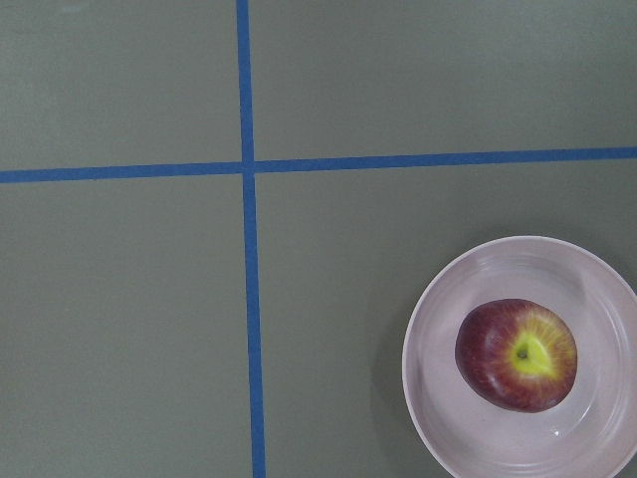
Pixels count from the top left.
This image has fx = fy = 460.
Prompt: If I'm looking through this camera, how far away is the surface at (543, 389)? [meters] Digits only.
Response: 0.299

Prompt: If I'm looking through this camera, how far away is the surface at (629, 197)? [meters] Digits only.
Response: 0.391

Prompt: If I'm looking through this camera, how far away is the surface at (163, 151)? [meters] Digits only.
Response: 0.381

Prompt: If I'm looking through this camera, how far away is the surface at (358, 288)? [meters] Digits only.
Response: 0.376

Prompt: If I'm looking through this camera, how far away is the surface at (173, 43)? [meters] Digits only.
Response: 0.390

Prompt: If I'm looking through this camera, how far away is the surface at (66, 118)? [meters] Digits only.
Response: 0.381

